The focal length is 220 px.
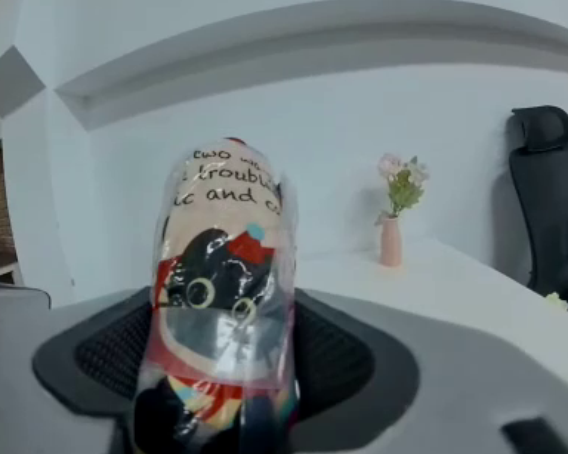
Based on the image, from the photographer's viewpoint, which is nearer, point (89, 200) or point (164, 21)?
point (164, 21)

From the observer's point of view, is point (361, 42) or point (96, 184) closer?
point (361, 42)

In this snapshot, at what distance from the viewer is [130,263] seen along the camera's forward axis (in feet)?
2.503

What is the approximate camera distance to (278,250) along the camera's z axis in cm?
8.8

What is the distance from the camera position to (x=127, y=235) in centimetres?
73.5

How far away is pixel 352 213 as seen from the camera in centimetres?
73.6

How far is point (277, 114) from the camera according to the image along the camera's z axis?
2.143ft

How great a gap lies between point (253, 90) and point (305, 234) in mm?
495

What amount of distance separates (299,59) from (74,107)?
0.899 metres

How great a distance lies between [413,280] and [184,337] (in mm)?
599

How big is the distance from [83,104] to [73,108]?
66 mm

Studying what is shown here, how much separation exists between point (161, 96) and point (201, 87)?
0.515ft

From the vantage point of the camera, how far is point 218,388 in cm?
6.4

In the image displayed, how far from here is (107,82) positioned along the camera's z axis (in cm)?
54.0

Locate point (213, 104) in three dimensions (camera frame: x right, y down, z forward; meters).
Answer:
(-0.217, -0.403, 0.635)

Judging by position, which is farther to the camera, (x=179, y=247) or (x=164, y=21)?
(x=164, y=21)

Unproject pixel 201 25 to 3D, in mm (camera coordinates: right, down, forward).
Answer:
(-195, -554, 433)

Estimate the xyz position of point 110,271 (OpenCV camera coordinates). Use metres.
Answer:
(-0.714, 0.225, 0.771)

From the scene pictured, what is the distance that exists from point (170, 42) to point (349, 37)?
1.936 ft

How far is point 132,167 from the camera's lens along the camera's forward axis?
2.208 feet

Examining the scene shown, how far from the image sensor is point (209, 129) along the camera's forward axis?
655mm
